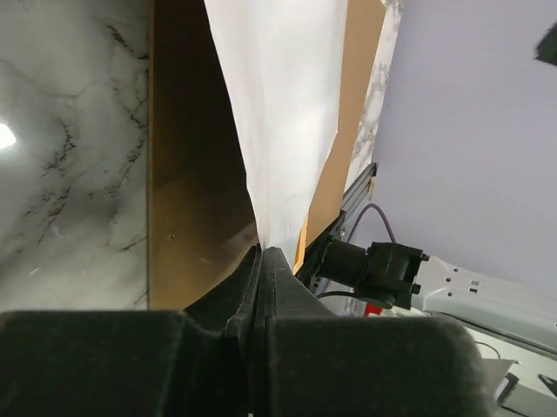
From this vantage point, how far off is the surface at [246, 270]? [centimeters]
The surface at [246, 270] sits about 11.0 centimeters away.
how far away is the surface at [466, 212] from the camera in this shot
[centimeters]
Depth: 69.8 centimeters.
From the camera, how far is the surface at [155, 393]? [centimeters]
It's 2.9 centimeters away.
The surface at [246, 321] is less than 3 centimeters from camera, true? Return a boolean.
false
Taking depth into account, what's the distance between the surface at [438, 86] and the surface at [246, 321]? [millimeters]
About 666 millimeters, straight-line.
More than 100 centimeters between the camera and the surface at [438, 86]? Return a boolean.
false
